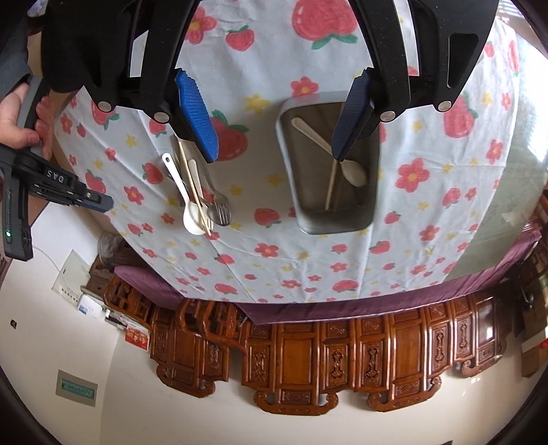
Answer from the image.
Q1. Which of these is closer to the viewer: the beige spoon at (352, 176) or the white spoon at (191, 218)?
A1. The beige spoon is closer to the camera.

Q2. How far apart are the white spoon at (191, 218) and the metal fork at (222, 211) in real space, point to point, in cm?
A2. 7.2cm or so.

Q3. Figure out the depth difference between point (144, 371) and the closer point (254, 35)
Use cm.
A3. Around 93.0cm, I think.

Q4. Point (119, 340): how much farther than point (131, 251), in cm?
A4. It's 22.0cm farther away.

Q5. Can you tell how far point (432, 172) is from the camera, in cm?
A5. It's about 28.6cm away.

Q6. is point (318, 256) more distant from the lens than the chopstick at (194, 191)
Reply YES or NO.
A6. YES

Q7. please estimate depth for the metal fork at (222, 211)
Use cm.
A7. 38.9cm from the camera.

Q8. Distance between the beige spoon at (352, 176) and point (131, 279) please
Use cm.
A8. Estimated: 131.1cm.

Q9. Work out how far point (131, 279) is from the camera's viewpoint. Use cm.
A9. Estimated at 101.8cm.

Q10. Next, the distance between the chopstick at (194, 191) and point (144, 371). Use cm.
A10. ~182.7cm

